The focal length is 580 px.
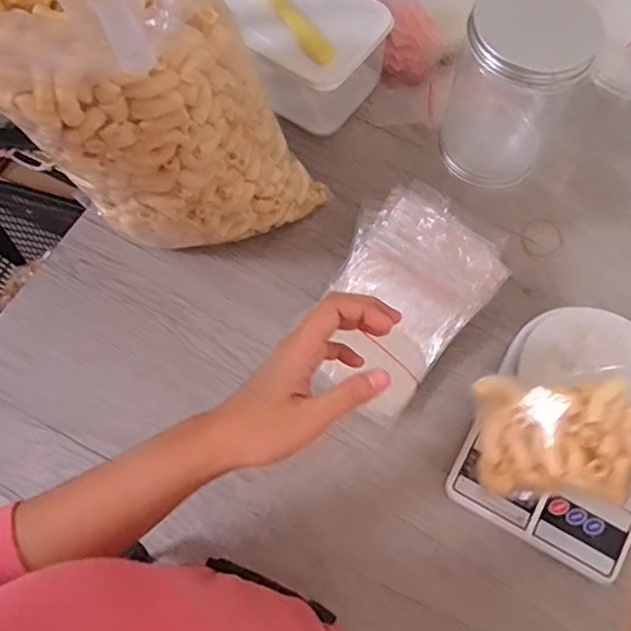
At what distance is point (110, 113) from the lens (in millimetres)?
385

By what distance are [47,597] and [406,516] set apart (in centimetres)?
32.1

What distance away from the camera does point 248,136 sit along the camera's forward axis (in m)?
0.492

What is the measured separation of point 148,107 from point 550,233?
432 millimetres

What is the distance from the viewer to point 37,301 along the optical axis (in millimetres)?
587

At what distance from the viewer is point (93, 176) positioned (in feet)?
1.432

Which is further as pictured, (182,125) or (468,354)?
(468,354)

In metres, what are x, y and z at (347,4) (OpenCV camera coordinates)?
(0.033, -0.324, 0.586)

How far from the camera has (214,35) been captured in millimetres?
410

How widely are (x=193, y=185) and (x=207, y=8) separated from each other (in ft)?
0.428

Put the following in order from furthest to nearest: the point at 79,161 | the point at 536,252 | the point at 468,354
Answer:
the point at 536,252 → the point at 468,354 → the point at 79,161

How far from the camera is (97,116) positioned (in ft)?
1.252

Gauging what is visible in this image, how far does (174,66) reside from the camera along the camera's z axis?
0.384m

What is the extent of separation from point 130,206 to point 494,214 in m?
0.368

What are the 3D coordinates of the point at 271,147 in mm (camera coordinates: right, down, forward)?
(-41, -157, 533)

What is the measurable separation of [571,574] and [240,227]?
16.33 inches

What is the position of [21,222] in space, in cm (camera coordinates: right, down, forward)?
(-67.1, -21.4, 134.8)

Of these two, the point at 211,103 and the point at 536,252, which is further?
the point at 536,252

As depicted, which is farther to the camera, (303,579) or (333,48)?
(333,48)

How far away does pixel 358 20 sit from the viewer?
0.578 metres

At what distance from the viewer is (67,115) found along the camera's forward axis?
36.8 cm

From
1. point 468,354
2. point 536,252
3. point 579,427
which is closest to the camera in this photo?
point 579,427

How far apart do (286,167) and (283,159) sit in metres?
0.010
